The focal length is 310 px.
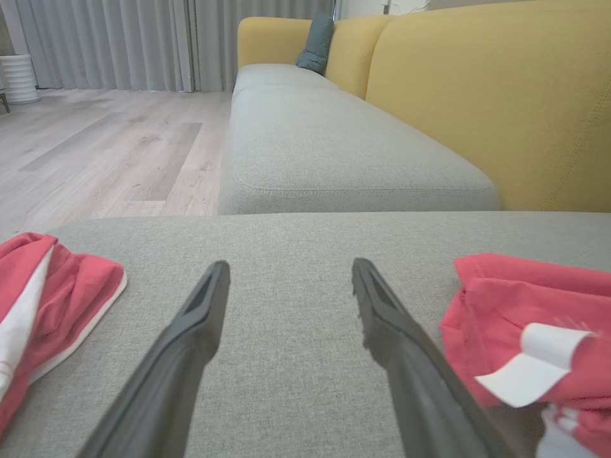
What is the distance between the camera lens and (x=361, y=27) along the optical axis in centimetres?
162.5

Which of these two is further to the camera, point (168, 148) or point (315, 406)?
point (168, 148)

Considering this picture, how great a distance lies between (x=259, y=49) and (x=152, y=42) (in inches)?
53.48

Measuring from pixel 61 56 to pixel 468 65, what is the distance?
12.507 ft

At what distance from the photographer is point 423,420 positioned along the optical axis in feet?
0.20

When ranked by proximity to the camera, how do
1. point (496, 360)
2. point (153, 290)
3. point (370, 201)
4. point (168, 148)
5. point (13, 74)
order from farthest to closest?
point (13, 74) > point (168, 148) > point (370, 201) > point (153, 290) > point (496, 360)

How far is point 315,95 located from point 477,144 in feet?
2.26

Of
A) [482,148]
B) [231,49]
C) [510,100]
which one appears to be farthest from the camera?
[231,49]

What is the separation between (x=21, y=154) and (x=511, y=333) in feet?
6.85

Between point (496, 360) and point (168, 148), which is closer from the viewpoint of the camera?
point (496, 360)

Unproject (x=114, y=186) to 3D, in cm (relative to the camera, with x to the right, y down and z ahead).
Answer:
(-79.2, -17.7, 124.5)

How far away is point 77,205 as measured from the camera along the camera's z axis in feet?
3.59

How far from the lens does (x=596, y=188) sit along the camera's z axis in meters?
0.58

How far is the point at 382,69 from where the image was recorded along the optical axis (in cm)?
133.7

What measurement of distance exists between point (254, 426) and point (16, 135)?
2.44 meters

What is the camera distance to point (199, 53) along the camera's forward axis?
3.19m

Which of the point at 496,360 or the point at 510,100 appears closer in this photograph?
the point at 496,360

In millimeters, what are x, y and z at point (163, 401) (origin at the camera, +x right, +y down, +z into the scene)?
(-28, 34, 58)

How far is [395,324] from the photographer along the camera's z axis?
7.9 centimetres

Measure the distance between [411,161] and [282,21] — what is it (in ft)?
7.68

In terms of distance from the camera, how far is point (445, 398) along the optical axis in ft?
0.20

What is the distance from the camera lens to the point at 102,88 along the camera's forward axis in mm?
3173

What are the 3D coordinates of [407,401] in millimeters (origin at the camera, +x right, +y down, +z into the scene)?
(23, 39, 68)
